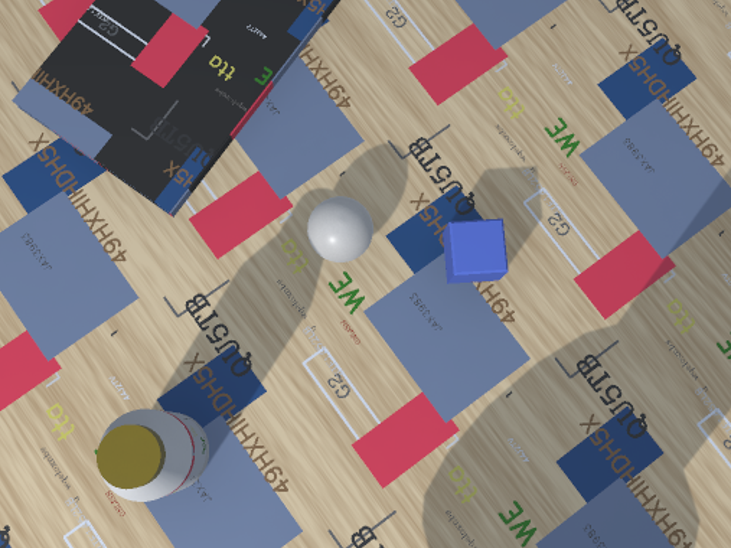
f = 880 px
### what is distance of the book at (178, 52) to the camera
554 mm

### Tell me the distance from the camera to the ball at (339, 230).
508 mm

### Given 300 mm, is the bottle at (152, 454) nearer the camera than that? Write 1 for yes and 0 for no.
0

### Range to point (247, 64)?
554 mm

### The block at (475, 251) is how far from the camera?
516 mm

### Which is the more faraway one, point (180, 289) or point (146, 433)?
point (180, 289)

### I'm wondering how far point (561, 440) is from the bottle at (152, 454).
250 mm

